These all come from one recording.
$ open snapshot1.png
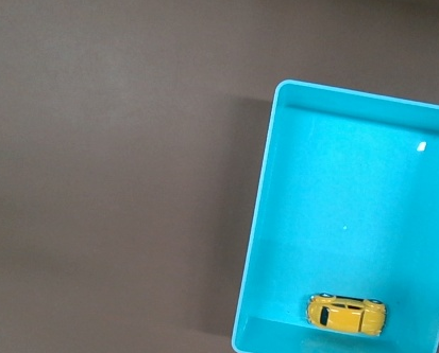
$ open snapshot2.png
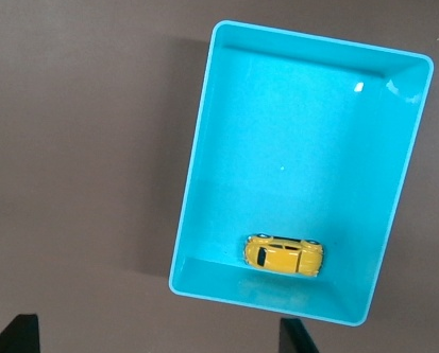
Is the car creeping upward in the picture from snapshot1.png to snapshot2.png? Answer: yes
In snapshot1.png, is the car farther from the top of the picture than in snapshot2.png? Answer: yes
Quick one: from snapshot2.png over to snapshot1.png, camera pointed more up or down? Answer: up
